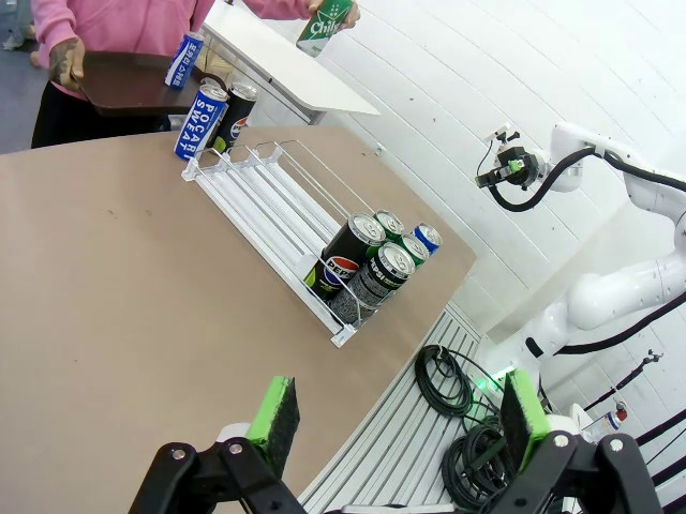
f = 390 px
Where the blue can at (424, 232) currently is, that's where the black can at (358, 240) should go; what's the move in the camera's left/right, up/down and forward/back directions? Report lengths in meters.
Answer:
right 0.113 meters, then up 0.019 meters, then forward 0.120 meters
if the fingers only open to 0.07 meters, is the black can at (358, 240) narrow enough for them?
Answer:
yes
